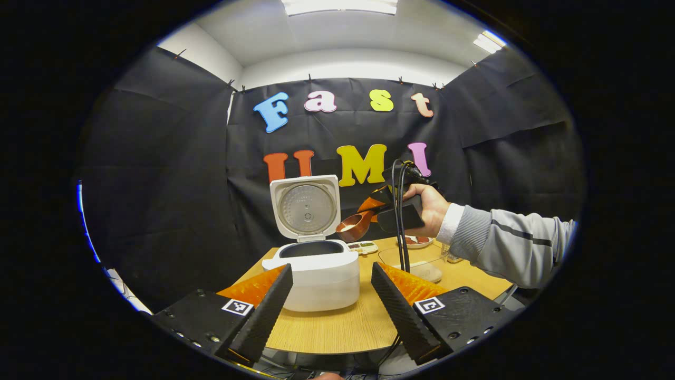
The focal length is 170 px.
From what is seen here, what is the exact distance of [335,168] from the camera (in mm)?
981

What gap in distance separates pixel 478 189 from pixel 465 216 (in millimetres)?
1061

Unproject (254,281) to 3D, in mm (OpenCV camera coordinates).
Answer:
(-62, 75, 101)

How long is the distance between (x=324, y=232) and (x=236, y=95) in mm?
1209

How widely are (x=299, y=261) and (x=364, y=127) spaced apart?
0.952 metres

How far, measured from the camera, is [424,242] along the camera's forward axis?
2.174 ft

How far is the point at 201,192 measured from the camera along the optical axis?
2.117 ft

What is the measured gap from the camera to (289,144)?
0.936 meters

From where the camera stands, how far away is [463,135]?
87.9 cm

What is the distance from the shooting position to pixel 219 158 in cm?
78.4

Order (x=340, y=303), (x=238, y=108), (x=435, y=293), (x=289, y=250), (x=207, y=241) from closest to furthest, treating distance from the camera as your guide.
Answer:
(x=435, y=293)
(x=340, y=303)
(x=289, y=250)
(x=207, y=241)
(x=238, y=108)

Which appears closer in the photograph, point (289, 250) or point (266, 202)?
point (289, 250)

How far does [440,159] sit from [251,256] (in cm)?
146.0

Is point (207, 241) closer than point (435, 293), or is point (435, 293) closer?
point (435, 293)

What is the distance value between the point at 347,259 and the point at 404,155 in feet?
3.073

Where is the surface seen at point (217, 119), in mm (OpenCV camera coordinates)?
(-722, -513, 729)

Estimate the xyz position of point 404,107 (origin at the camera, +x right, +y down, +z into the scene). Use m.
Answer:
(0.487, -0.705, 0.994)

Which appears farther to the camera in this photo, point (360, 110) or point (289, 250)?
point (360, 110)

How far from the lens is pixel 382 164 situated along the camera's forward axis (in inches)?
40.00

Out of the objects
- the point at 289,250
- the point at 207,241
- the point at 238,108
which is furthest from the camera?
the point at 238,108

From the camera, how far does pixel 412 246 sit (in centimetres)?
65.3

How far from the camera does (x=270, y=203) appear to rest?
2.972 ft

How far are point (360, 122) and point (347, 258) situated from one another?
0.943m
